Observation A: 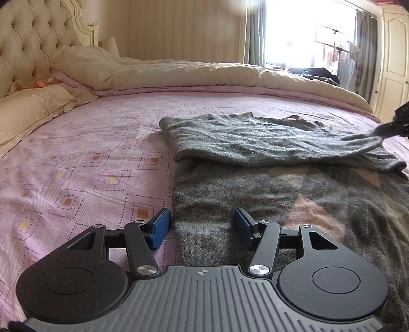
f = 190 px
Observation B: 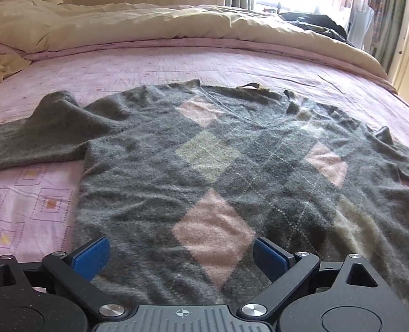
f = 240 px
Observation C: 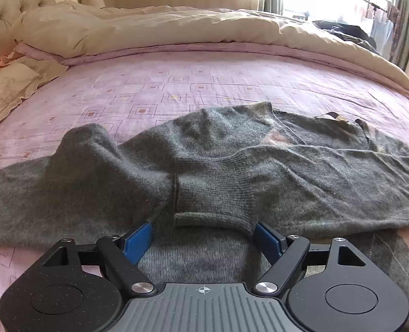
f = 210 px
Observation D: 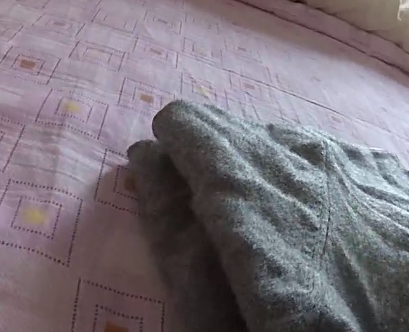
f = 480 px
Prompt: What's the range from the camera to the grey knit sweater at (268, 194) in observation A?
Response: 16.8 cm

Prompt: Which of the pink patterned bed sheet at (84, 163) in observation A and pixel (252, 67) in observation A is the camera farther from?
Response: Pixel (252, 67) in observation A

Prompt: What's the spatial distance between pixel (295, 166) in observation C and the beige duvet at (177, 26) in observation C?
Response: 52.1 cm

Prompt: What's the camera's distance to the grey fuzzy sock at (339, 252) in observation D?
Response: 17.7 cm

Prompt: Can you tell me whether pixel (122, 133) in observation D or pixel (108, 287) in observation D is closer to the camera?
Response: Pixel (108, 287) in observation D

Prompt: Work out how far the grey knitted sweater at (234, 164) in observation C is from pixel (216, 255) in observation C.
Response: 8.7 cm

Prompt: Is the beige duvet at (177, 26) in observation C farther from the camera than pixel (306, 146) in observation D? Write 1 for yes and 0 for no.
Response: 1

